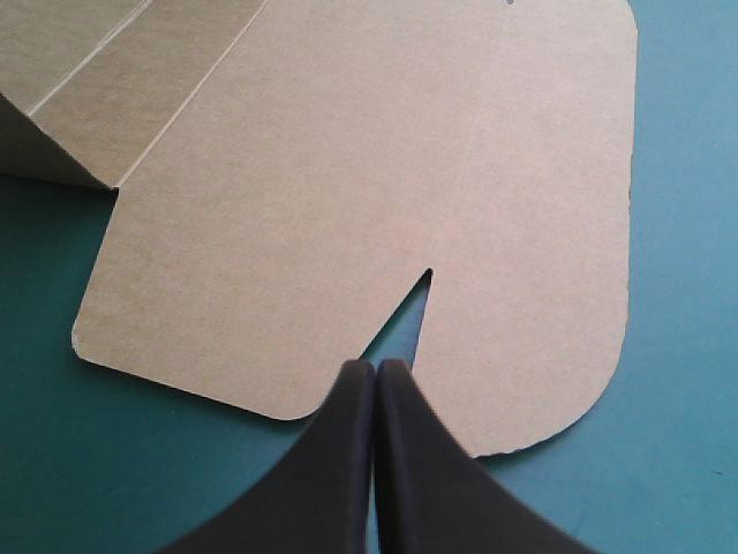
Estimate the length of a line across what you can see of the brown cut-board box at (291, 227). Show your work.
True size ~ 28.8 cm
Edges: (110, 227), (627, 227)
Apparent size = 627 - 110 = 517 px
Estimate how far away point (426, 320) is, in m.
0.283
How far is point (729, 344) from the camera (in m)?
0.280
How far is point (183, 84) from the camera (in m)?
0.388
